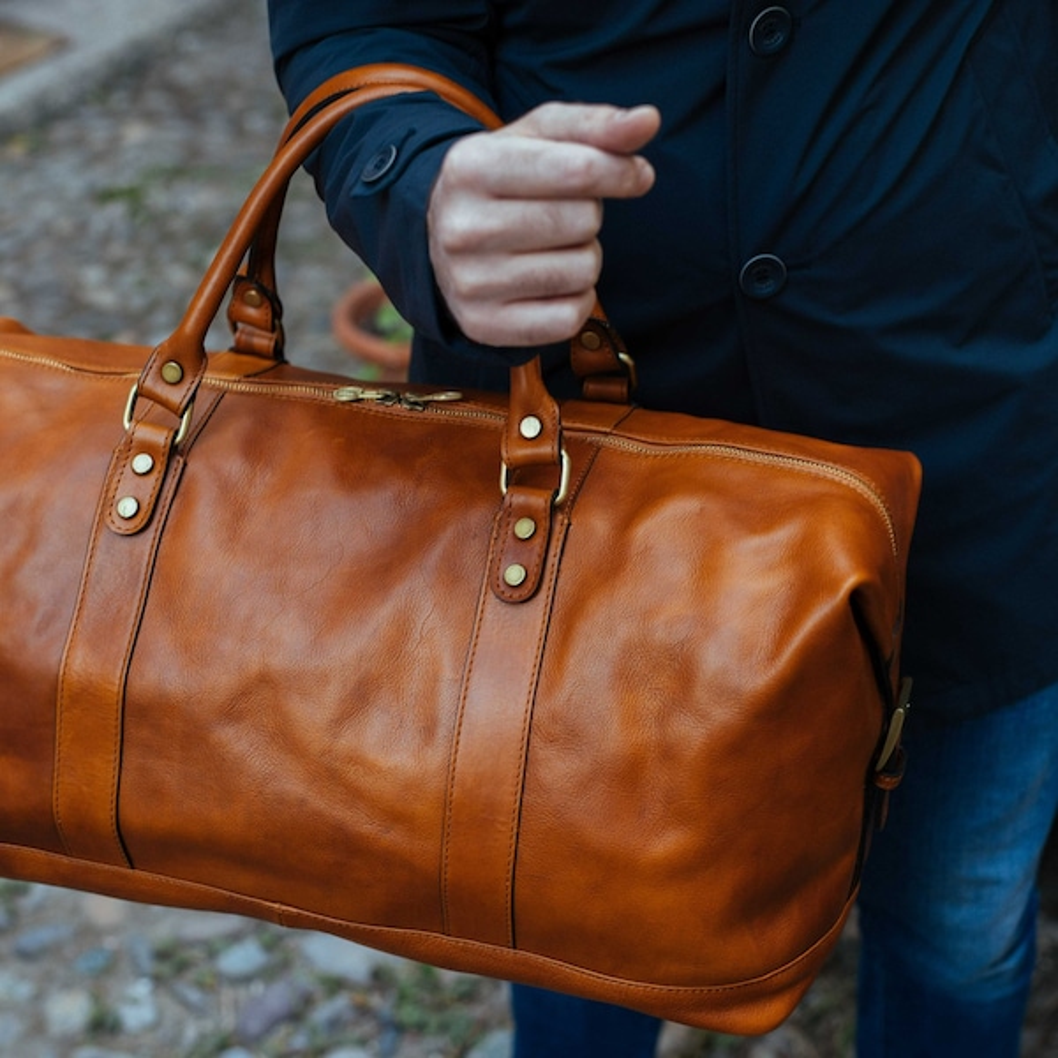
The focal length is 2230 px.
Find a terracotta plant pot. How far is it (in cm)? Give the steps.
Position in the image: (369, 332)
Endpoints: (348, 290), (397, 379)
Apparent size = √((397 - 348)² + (379 - 290)²) = 102 px
Actual size ≈ 11.5 cm
Distance = focal length × actual size / apparent size = 2230 × 11.5 / 102 = 251.4 cm
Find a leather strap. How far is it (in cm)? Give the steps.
Position in the image: (106, 667)
Endpoints: (71, 854), (149, 424)
Apparent size = √((149 - 71)² + (854 - 424)²) = 437 px
Actual size ≈ 20.7 cm
Distance = focal length × actual size / apparent size = 2230 × 20.7 / 437 = 105.6 cm
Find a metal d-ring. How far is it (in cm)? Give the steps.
Position in the image: (182, 418)
Endpoints: (126, 402), (189, 427)
Apparent size = √((189 - 126)² + (427 - 402)²) = 68 px
Actual size ≈ 3.2 cm
Distance = focal length × actual size / apparent size = 2230 × 3.2 / 68 = 104.9 cm
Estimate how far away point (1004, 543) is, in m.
1.079
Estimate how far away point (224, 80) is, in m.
3.479
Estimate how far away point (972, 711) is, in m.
1.117
